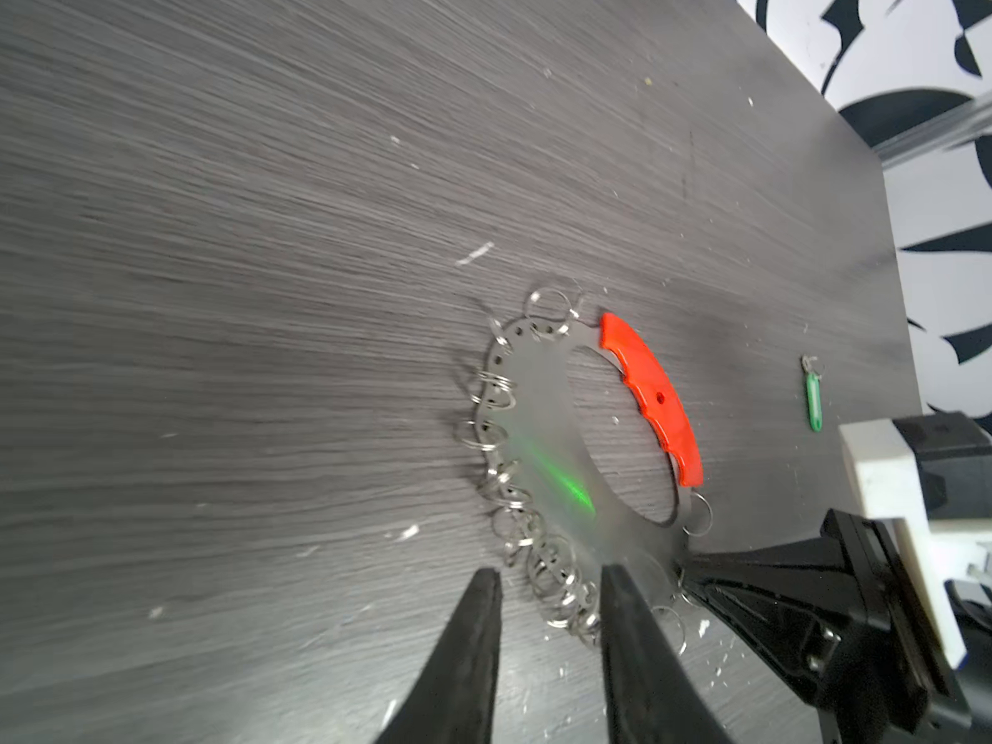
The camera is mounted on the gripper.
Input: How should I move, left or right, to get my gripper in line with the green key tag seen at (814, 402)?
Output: The green key tag seen at (814, 402)? right.
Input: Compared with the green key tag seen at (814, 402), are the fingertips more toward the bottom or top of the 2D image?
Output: The fingertips are closer to the bottom edge than the green key tag seen at (814, 402).
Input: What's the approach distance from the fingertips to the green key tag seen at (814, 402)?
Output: 25.3 cm more.
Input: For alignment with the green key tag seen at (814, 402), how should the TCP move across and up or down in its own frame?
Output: The gripper should go 24.1 cm right and 11.6 cm down.
